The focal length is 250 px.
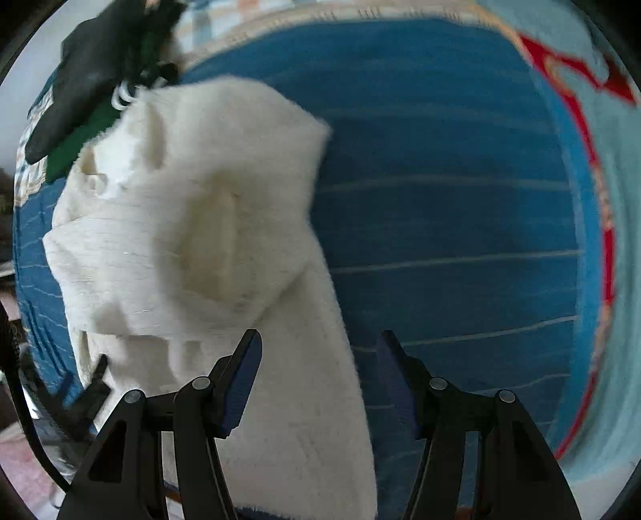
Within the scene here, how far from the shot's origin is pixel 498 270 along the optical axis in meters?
0.129

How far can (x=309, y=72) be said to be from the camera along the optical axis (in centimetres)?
13.2

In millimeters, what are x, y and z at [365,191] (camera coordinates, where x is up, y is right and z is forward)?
(49, 28, 142)

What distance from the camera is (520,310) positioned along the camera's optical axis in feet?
0.423

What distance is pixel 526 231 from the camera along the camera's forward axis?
0.121 metres

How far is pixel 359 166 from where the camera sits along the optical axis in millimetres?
140

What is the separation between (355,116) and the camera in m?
0.134

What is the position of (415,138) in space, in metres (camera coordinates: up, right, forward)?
(0.083, 0.059, 0.128)

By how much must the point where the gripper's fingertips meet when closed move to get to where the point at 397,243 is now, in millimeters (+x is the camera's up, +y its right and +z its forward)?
(54, 46, 13)

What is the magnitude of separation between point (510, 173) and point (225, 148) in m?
0.192

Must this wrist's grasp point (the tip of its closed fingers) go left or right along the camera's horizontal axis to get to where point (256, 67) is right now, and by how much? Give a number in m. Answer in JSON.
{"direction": "left", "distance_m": 0.049}

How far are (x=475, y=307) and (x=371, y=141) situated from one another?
0.125 m

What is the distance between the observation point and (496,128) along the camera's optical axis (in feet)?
0.375

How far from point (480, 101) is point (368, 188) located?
0.112 metres

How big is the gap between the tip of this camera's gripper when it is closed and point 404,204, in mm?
92

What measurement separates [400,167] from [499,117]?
0.093m

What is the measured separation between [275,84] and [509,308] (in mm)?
228

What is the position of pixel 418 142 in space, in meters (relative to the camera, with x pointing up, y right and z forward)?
(0.080, 0.061, 0.128)

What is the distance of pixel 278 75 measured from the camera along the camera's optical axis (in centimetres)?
13.7

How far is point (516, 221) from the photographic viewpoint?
0.122 m

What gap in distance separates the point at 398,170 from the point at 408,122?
0.035 metres
